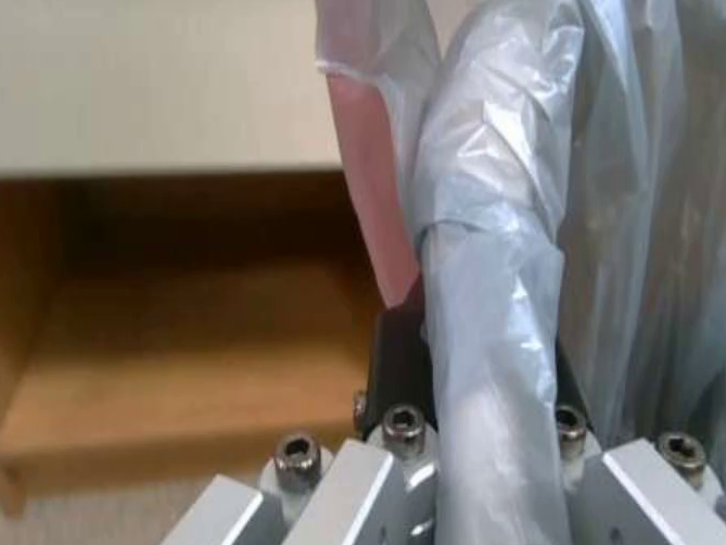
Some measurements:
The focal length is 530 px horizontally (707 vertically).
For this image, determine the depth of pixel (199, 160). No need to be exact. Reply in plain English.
From the viewpoint of this photo, pixel (199, 160) is 37 cm away.
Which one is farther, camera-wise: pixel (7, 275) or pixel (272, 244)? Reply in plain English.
Between pixel (7, 275) and pixel (272, 244), the object deeper in the scene is pixel (272, 244).
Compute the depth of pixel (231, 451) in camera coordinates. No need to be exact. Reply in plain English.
The distance between the lens and pixel (231, 451) is 52 cm.
